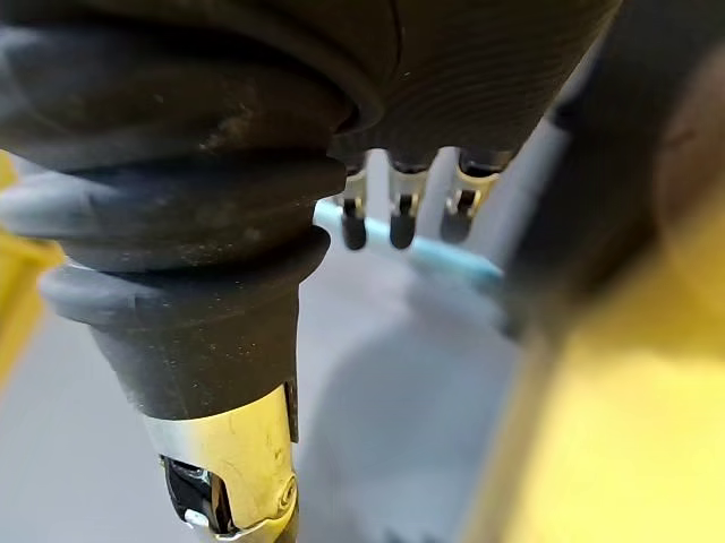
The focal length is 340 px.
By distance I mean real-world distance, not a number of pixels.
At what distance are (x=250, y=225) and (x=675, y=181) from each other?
0.251 meters

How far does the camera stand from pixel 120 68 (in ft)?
0.118

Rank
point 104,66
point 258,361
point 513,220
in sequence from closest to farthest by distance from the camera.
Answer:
point 104,66
point 258,361
point 513,220

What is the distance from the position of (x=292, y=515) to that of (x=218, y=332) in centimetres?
6.3

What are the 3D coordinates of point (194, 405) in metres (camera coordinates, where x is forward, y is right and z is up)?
(0.065, -0.030, -0.023)

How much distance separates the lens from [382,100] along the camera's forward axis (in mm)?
64

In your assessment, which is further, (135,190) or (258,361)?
(258,361)

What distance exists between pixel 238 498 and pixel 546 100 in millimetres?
113

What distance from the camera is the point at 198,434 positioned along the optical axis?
0.224 ft

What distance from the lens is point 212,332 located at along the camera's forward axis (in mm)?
57

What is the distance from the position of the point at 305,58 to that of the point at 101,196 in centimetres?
3.3

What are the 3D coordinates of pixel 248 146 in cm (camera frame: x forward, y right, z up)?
(4.8, -1.5, 2.0)

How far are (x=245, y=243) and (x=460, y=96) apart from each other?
2.06 inches

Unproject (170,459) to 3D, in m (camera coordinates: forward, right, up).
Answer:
(0.071, -0.038, -0.036)

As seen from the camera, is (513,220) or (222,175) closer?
(222,175)

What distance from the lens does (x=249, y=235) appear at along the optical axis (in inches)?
2.09

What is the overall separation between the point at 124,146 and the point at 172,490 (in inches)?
2.83

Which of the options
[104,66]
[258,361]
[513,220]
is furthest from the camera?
[513,220]

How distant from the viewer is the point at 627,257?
0.200m

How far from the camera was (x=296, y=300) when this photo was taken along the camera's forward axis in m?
0.069

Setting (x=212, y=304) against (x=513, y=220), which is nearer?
(x=212, y=304)

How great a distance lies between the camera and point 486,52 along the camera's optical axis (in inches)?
2.25

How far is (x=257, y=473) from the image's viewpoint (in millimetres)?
79
